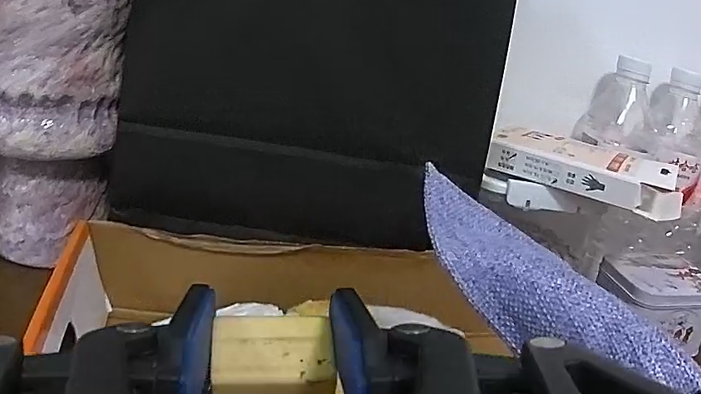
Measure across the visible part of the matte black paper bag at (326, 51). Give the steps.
Real span ~ 24.9 cm
Opposite edges: (128, 26), (501, 73)
Span in the image = sqrt((501 - 128)**2 + (73 - 26)**2) = 376 px
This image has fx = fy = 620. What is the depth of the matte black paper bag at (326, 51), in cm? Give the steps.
Depth = focal length * real span / span in the image = 620 * 24.9 / 376 = 41.1 cm
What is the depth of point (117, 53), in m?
0.431
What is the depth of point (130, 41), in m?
0.405
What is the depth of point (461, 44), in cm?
38.7
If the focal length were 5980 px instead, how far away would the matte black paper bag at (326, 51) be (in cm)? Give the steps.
Depth = focal length * real span / span in the image = 5980 * 24.9 / 376 = 396.0 cm
